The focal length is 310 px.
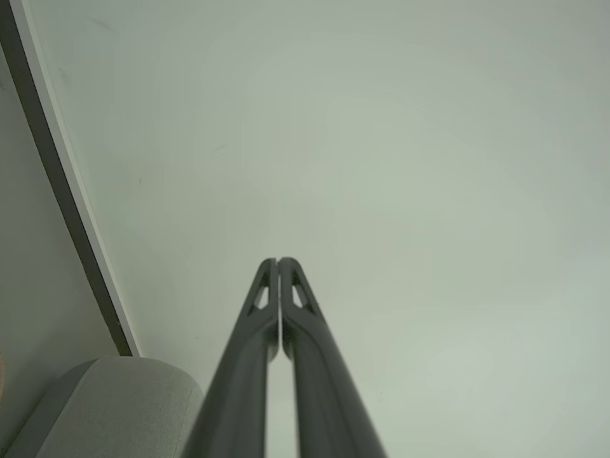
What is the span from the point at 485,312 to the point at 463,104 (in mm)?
548

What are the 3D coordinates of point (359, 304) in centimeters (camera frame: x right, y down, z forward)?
(14.3, 19.8, 82.2)

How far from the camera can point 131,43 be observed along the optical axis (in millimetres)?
502

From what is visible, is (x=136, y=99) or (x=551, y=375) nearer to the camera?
(x=136, y=99)

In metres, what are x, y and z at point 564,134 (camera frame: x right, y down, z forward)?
(0.487, -0.177, 0.621)

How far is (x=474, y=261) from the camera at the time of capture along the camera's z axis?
0.765 m

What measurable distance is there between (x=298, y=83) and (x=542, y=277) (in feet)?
2.421

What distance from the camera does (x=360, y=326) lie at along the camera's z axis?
2.832 feet

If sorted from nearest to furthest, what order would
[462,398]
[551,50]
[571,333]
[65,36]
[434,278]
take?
1. [65,36]
2. [551,50]
3. [434,278]
4. [571,333]
5. [462,398]

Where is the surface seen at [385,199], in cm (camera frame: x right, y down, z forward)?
(16.8, -6.2, 67.7)

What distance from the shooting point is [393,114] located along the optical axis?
593mm

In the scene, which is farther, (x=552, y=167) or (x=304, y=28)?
(x=552, y=167)

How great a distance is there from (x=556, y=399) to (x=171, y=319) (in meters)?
1.298

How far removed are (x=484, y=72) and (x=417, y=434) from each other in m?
1.215

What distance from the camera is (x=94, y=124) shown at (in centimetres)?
56.1

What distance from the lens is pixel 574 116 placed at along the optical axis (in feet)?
1.981

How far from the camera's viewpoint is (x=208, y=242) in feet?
2.313

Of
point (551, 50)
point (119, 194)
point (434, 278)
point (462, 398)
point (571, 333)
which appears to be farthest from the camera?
point (462, 398)

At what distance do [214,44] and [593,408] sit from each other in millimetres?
1634

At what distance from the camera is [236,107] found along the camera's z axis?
567mm

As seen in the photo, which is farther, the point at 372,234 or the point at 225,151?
the point at 372,234

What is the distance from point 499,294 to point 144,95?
927mm

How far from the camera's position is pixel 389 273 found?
0.776m
